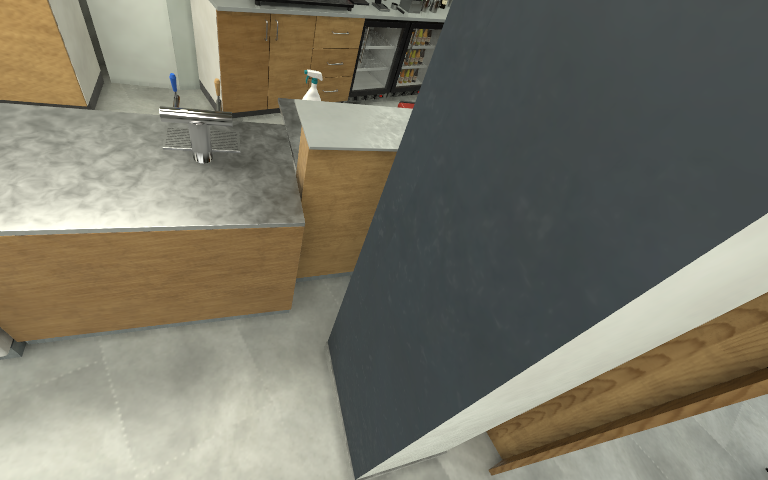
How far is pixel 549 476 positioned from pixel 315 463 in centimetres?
130.1

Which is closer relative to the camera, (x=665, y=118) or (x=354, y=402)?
(x=665, y=118)

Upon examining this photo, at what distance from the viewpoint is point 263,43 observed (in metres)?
2.820

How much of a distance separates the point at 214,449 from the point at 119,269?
0.919m

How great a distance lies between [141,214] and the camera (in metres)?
1.326

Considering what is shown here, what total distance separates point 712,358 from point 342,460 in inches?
61.25

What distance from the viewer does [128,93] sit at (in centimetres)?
304.3

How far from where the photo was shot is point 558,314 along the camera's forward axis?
548 millimetres

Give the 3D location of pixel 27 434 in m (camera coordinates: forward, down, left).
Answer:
(1.490, 0.822, 1.506)

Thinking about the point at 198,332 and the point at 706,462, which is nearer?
the point at 198,332

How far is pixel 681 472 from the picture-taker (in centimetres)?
219.8

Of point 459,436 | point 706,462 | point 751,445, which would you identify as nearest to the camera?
point 459,436

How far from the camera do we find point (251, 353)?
1948 mm

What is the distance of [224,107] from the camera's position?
301.8cm

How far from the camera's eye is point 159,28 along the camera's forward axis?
2.866 meters

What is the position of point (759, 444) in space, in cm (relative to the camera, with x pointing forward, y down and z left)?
(249.9, 144.9, -266.0)

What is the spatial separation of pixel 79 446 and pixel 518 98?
2109 mm

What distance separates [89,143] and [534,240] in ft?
5.817

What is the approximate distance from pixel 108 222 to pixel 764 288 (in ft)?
5.927

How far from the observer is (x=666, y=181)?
40.3 centimetres

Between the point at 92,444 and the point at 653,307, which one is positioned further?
the point at 92,444

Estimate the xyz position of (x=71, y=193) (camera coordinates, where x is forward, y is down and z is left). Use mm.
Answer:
(1302, -172, 1153)

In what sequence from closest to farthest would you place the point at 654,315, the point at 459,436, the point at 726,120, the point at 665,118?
the point at 726,120, the point at 665,118, the point at 654,315, the point at 459,436
